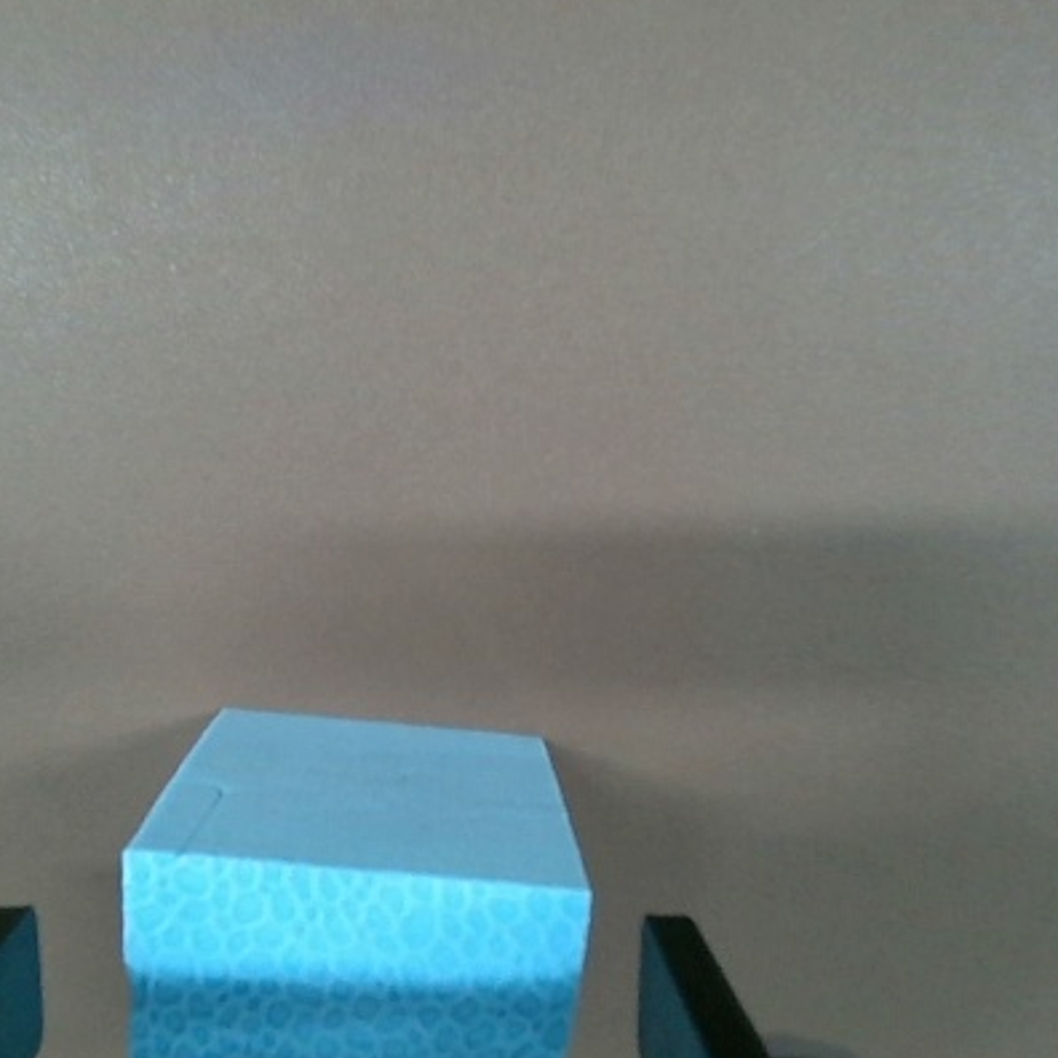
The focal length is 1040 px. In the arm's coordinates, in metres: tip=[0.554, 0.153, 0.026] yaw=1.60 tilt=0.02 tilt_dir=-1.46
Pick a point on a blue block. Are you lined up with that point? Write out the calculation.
Blue block: pixel (362, 963)
Going straight down, the gripper lands at: (350, 938)
Offset right in the picture ~ 0.003 m
Offset up in the picture ~ 0.013 m (measured parallel to the ground, though from here the point appears below the landing spot)
Picture right, in the arm's axes = (cos(yaw), sin(yaw)) = (cos(1.60), sin(1.60)) = (-0.029, 1.000)
Picture up, in the arm's axes = (-sin(yaw), cos(yaw)) = (-1.000, -0.029)
Move = offset right * picture right + offset up * picture up = 0.003 * (-0.029, 1.000) + 0.013 * (-1.000, -0.029) = (-0.013, 0.003) m
New position = tip + move = (0.554, 0.153) + (-0.013, 0.003) = (0.541, 0.156) m
Length of the move = sqrt((-0.013)**2 + 0.003**2) = 0.013 m
Lined up (within 0.02 m)? 0.013 < 0.02, so yes
